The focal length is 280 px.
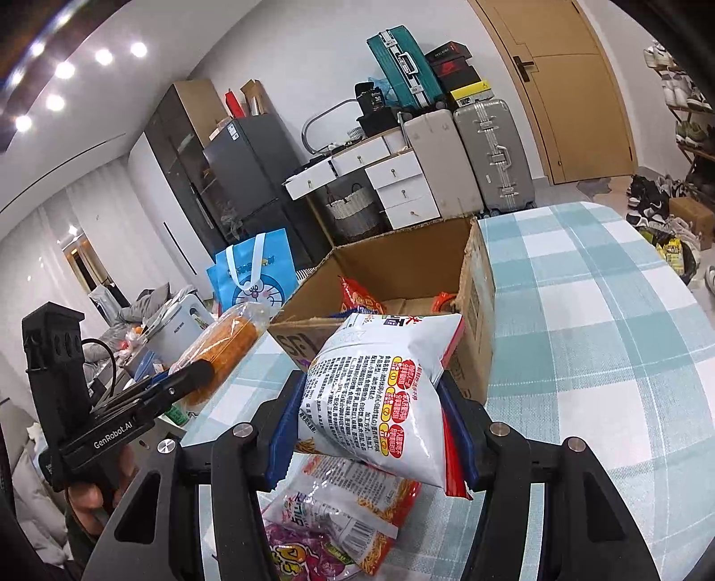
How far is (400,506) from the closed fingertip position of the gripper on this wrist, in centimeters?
11.2

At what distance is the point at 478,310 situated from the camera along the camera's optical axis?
0.205 m

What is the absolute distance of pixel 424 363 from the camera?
0.099 metres

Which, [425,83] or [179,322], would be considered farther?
[425,83]

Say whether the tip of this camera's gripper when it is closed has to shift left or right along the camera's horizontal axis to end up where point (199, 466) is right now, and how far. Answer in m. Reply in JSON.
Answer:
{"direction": "left", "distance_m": 0.052}

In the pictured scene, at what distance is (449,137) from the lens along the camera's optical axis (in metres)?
1.557

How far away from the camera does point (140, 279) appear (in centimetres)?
254.9

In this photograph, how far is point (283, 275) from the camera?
2.349 ft

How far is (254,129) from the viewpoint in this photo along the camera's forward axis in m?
2.018

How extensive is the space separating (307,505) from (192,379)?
0.449 feet

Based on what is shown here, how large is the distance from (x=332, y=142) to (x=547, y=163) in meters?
2.188

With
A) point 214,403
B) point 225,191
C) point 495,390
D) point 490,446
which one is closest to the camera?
point 490,446

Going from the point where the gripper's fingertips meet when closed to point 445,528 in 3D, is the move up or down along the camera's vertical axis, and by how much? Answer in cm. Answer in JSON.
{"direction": "down", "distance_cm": 12.0}

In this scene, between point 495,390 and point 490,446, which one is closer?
point 490,446

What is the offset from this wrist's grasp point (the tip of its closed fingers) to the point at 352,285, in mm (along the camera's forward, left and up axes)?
(210, 23, 66)

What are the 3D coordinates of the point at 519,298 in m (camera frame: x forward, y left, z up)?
(0.305, -0.185, 0.014)

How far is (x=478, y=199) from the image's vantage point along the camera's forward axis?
1.794 m

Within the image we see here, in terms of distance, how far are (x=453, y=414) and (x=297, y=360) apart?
24.6 cm

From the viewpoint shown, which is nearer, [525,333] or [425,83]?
[525,333]

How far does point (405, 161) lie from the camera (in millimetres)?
1762

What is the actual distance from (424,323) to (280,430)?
7.1 cm

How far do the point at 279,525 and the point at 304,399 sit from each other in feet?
0.452

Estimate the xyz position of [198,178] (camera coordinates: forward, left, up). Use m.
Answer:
(2.218, 1.812, 1.373)

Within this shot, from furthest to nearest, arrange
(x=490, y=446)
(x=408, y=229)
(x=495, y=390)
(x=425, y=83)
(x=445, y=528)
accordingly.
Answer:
1. (x=425, y=83)
2. (x=408, y=229)
3. (x=495, y=390)
4. (x=445, y=528)
5. (x=490, y=446)

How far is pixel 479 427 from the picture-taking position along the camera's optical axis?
0.248 feet

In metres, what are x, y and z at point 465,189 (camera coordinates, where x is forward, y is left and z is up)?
(1.778, -0.693, 0.878)

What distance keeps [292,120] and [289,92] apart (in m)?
0.347
